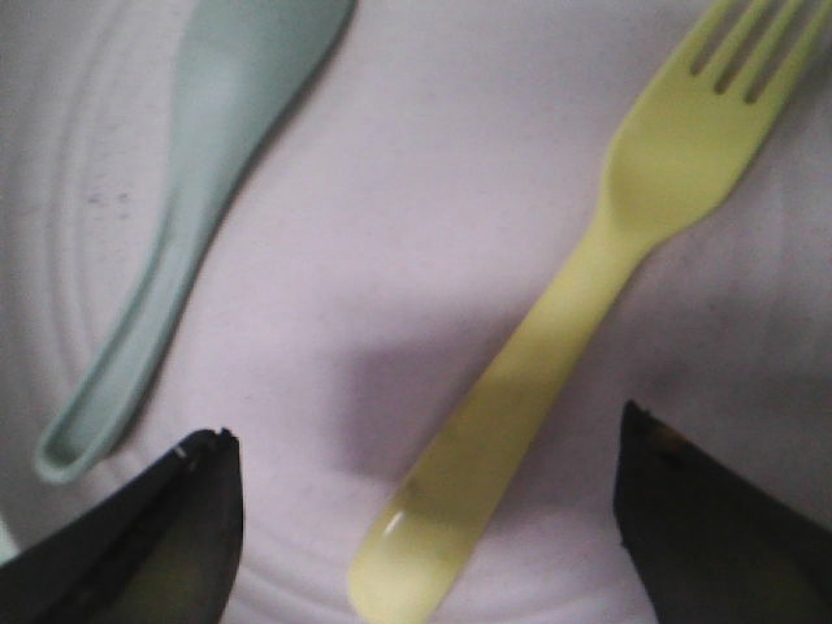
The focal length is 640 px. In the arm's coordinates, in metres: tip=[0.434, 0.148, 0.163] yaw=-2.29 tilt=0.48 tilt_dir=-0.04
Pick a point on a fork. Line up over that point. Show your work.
Fork: pixel (689, 137)
Spot straight below the gripper: (467, 438)
Gap right in the picture ≈ 0.047 m
Gap up in the picture ≈ 0.064 m
Picture right, in the arm's axes = (cos(yaw), sin(yaw)) = (cos(-2.29), sin(-2.29)) = (-0.659, -0.752)
Picture up, in the arm's axes = (-sin(yaw), cos(yaw)) = (0.752, -0.659)
Move = gap right · picture right + gap up · picture up = 0.047 · (-0.659, -0.752) + 0.064 · (0.752, -0.659) = (0.017, -0.078) m
Target = tip + move = (0.434, 0.148) + (0.017, -0.078) = (0.451, 0.070) m
Distance to move = √(0.017² + (-0.078)²) = 0.080 m
Lined up already (within 0.02 m)? 0.080 ≥ 0.02, so no
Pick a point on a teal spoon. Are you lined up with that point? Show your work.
Teal spoon: pixel (250, 55)
Spot straight below the gripper: (467, 438)
Gap right in the picture ≈ -0.049 m
Gap up in the picture ≈ 0.090 m
Picture right, in the arm's axes = (cos(yaw), sin(yaw)) = (cos(-2.29), sin(-2.29)) = (-0.659, -0.752)
Picture up, in the arm's axes = (-sin(yaw), cos(yaw)) = (0.752, -0.659)
Move = gap right · picture right + gap up · picture up = -0.049 · (-0.659, -0.752) + 0.090 · (0.752, -0.659) = (0.100, -0.022) m
Target = tip + move = (0.434, 0.148) + (0.100, -0.022) = (0.534, 0.126) m
Distance to move = √(0.100² + (-0.022)²) = 0.102 m
Lined up (within 0.02 m)? 0.102 ≥ 0.02, so no
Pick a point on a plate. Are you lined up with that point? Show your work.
Plate: pixel (399, 226)
Spot straight below the gripper: (467, 438)
Gap right in the picture ≈ -0.018 m
Gap up in the picture ≈ 0.049 m
Picture right, in the arm's axes = (cos(yaw), sin(yaw)) = (cos(-2.29), sin(-2.29)) = (-0.659, -0.752)
Picture up, in the arm's axes = (-sin(yaw), cos(yaw)) = (0.752, -0.659)
Move = gap right · picture right + gap up · picture up = -0.018 · (-0.659, -0.752) + 0.049 · (0.752, -0.659) = (0.049, -0.019) m
Target = tip + move = (0.434, 0.148) + (0.049, -0.019) = (0.483, 0.129) m
Distance to move = √(0.049² + (-0.019)²) = 0.053 m
Lined up (within 0.02 m)? 0.053 ≥ 0.02, so no
